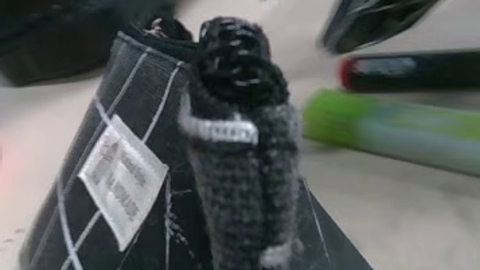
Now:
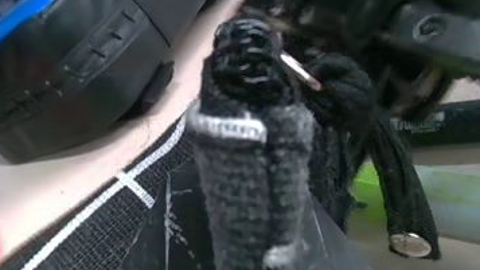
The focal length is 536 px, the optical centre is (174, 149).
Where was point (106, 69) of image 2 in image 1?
[114, 0]
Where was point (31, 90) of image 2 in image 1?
[41, 14]
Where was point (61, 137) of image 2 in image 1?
[63, 63]
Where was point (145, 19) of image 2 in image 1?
out of view
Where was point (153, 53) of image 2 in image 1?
out of view
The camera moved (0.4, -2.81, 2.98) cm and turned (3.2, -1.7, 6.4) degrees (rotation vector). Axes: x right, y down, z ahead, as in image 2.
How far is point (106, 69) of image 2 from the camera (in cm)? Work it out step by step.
Match in image 1: (114, 0)
Lens distortion: small
Corrected for the turn = (114, 0) rotated by (-3.2, 1.7, -6.4) degrees = (116, 39)
Shift in y = 39 - 69 = -30 px
Pixels from centre = 39 - 149 = -110 px
Depth = (focal length * move down - pixels from centre * move ahead) / shift = (536 * (-2.81) - (-110) * 2.98) / (-30) = (-1506.16 - (-327.8)) / (-30) = -1178.36 / (-30) = 39.3 cm
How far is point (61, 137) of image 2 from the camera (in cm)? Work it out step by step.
Match in image 1: (63, 63)
Lens distortion: small
Corrected for the turn = (63, 63) rotated by (-3.2, 1.7, -6.4) degrees = (73, 106)
Shift in y = 106 - 137 = -31 px
Pixels from centre = 106 - 149 = -43 px
Depth = (focal length * move down - pixels from centre * move ahead) / shift = (536 * (-2.81) - (-43) * 2.98) / (-31) = (-1506.16 - (-128.14)) / (-31) = -1378.02 / (-31) = 44.5 cm
